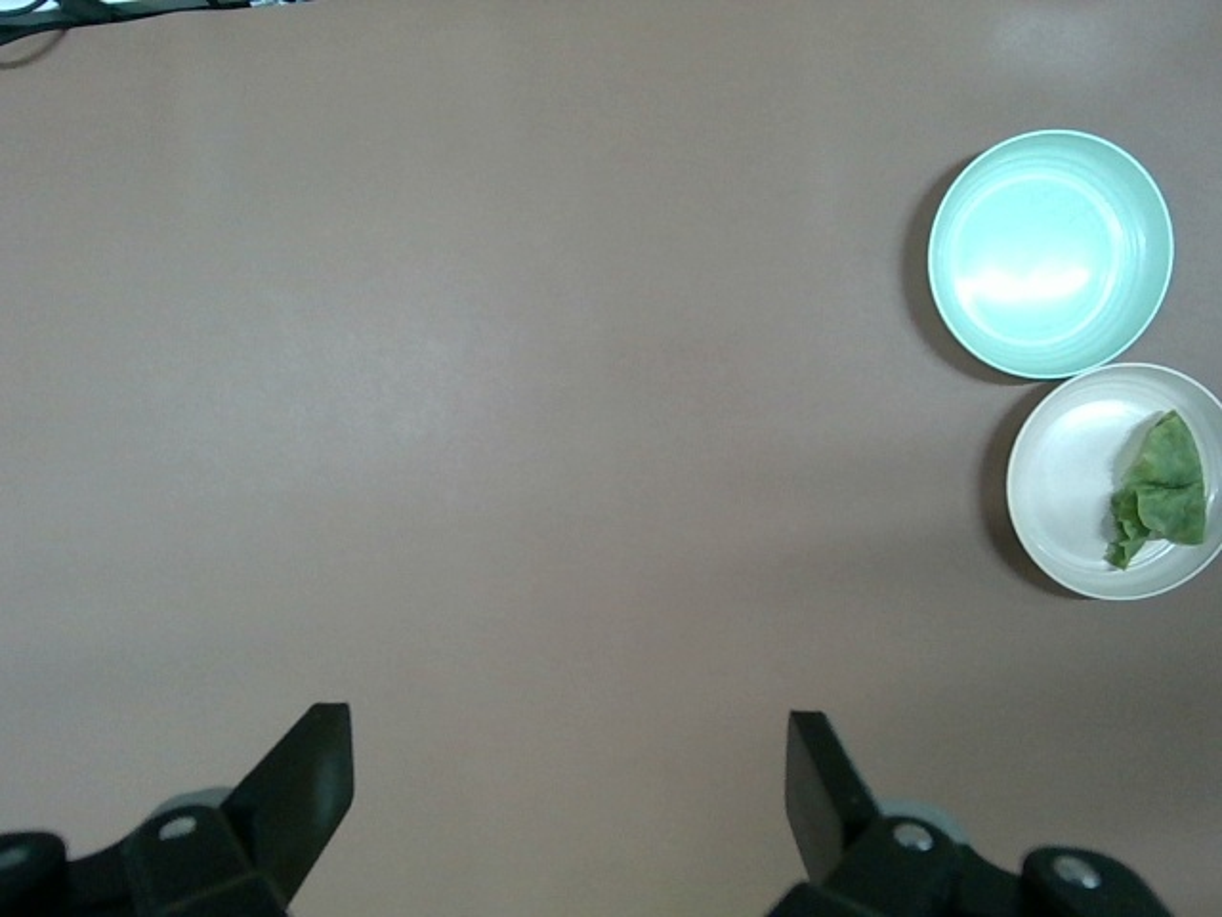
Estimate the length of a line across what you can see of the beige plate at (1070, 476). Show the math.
Actual span ≈ 19.7 cm
Edges: (1114, 365), (1114, 600)
Span in the image = 600 − 365 = 235 px
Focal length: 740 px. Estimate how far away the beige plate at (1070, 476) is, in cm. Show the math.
Distance = focal length × actual span ÷ span in the image = 740 × 19.7 ÷ 235 = 62.0 cm
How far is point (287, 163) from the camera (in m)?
0.620
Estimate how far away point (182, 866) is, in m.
0.096
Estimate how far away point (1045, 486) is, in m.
0.629
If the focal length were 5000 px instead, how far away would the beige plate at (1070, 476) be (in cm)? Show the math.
Distance = focal length × actual span ÷ span in the image = 5000 × 19.7 ÷ 235 = 419.1 cm
